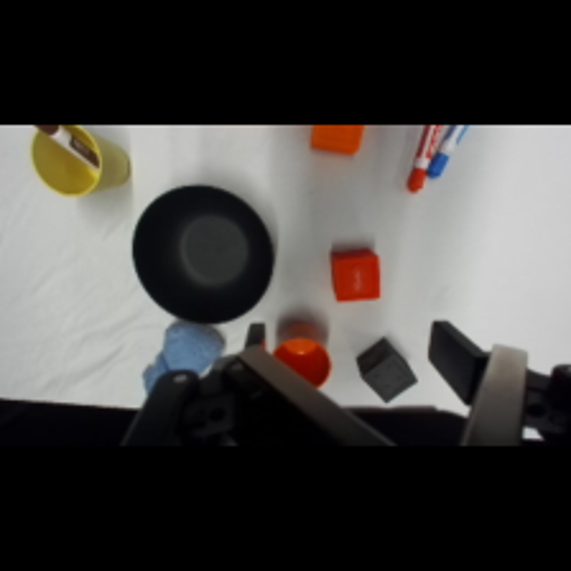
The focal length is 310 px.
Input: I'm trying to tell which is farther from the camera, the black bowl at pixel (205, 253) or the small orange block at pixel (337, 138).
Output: black bowl
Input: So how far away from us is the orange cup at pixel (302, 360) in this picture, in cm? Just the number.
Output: 46.0
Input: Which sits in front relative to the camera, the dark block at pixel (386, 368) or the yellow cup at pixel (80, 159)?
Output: yellow cup
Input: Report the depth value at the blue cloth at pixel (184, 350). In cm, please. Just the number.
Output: 43.5
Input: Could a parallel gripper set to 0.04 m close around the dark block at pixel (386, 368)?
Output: No
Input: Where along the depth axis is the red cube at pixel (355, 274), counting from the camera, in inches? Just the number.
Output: 15.7
